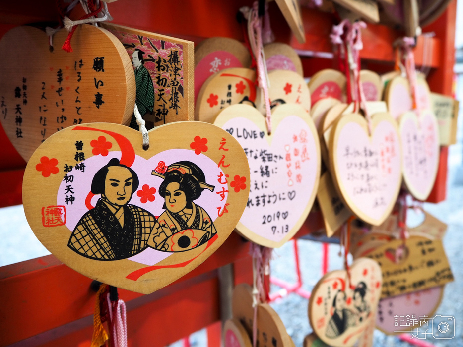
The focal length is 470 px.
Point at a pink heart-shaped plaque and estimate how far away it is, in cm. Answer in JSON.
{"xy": [367, 164], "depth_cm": 31.7}
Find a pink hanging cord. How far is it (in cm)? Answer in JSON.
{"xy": [259, 56], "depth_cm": 26.8}
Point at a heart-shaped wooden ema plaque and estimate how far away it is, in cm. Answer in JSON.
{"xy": [136, 199], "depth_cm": 20.2}
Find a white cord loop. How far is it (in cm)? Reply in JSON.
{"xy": [141, 126], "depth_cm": 20.1}
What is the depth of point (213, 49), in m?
0.262
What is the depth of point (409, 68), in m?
0.397
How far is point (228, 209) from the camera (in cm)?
22.0
